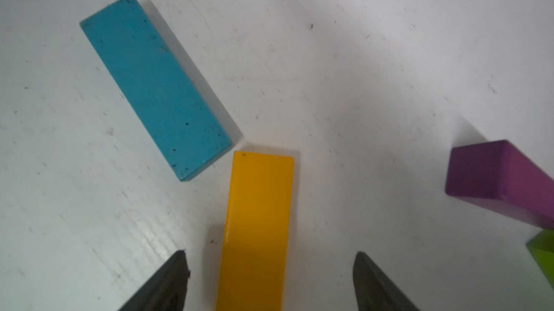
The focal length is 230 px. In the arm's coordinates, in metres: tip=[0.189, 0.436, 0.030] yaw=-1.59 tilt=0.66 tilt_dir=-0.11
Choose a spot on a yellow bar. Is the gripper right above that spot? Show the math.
Yellow bar: pixel (256, 232)
Going straight down, the gripper lands at: (266, 261)
Error right in the image ~ -0.005 m
Error up in the image ~ 0.012 m
Image right, in the arm's axes = (cos(yaw), sin(yaw)) = (cos(-1.59), sin(-1.59)) = (-0.019, -1.000)
Image up, in the arm's axes = (-sin(yaw), cos(yaw)) = (1.000, -0.019)
Move = error right * image right + error up * image up = -0.005 * (-0.019, -1.000) + 0.012 * (1.000, -0.019) = (0.012, 0.005) m
Goal = tip + move = (0.189, 0.436) + (0.012, 0.005) = (0.201, 0.441) m
Length of the move = sqrt(0.012**2 + 0.005**2) = 0.013 m
Lined up (within 0.02 m)? 0.013 < 0.02, so yes
